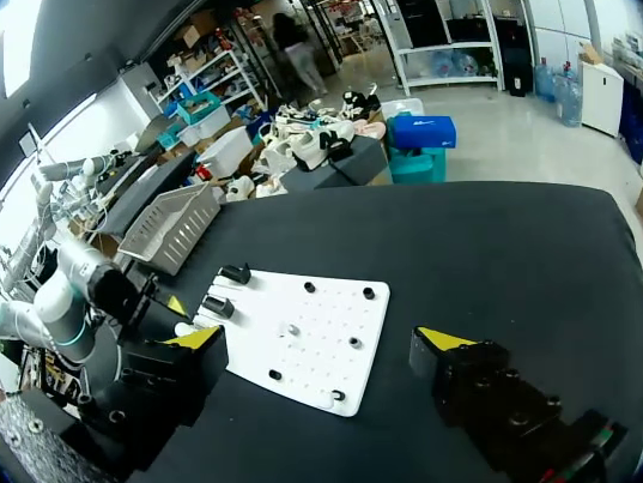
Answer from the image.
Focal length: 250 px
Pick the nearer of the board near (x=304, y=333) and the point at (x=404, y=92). board near (x=304, y=333)
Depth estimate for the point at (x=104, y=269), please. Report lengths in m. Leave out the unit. 0.27
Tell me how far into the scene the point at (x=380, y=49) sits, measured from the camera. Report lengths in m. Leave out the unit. 4.18
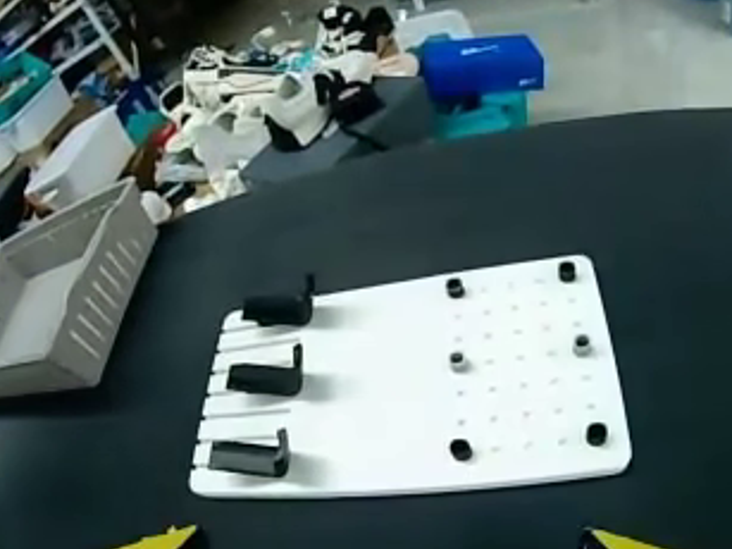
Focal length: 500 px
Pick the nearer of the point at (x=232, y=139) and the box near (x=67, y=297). box near (x=67, y=297)
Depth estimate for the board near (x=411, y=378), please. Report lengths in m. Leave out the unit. 0.33
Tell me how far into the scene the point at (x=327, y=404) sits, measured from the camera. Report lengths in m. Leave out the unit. 0.34
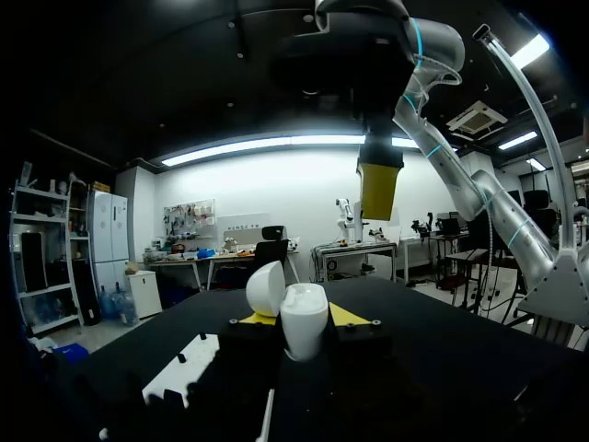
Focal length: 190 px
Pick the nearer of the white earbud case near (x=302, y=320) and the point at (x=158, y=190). white earbud case near (x=302, y=320)
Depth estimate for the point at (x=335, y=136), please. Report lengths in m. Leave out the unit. 2.82
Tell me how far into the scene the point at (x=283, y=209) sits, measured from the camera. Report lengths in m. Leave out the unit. 3.13
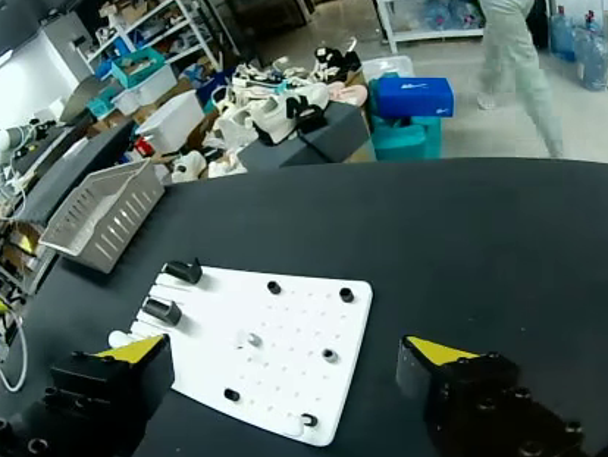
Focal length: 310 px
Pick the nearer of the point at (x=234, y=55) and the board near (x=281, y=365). board near (x=281, y=365)
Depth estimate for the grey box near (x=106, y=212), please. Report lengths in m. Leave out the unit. 0.47
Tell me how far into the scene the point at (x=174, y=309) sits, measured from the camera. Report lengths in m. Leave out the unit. 0.32
